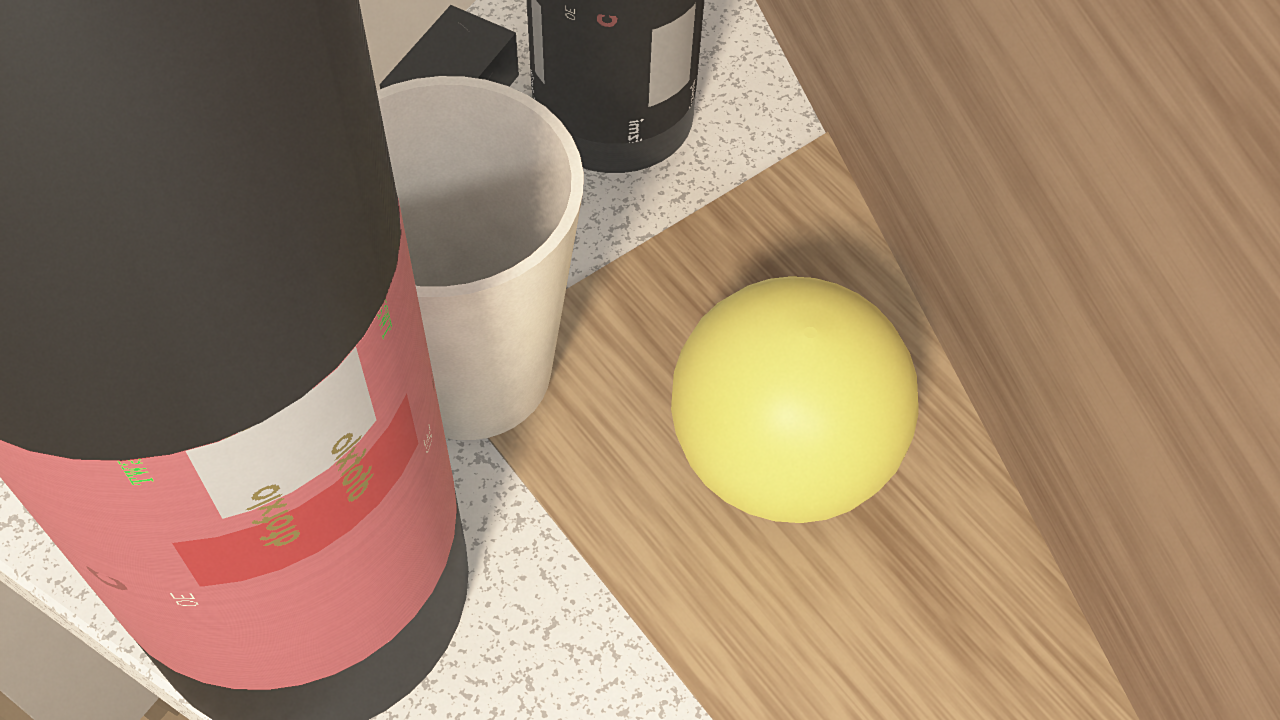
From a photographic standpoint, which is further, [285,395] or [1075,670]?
[1075,670]

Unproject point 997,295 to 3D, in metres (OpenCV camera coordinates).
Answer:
(0.099, -0.018, 0.373)

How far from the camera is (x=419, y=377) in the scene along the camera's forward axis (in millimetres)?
272

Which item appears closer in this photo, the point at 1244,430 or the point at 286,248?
the point at 286,248

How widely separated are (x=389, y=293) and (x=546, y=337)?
0.419 feet

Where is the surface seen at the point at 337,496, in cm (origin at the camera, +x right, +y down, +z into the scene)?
(-5.8, 2.6, 25.7)

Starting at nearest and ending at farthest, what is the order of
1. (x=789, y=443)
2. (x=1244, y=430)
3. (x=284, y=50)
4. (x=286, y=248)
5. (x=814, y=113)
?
(x=284, y=50) → (x=286, y=248) → (x=1244, y=430) → (x=789, y=443) → (x=814, y=113)

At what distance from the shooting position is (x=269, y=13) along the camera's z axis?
168 mm

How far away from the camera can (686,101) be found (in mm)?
443

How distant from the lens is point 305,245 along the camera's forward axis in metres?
0.20

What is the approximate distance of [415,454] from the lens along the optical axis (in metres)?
0.28

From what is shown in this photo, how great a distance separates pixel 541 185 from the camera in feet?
1.19

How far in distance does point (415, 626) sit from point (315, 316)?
0.451 ft

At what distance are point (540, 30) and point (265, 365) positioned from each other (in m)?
0.23

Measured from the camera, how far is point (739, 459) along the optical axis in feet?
1.12

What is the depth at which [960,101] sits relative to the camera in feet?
1.20

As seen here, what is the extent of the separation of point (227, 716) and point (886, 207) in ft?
0.81

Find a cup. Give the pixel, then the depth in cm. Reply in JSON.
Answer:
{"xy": [477, 225], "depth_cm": 39.0}
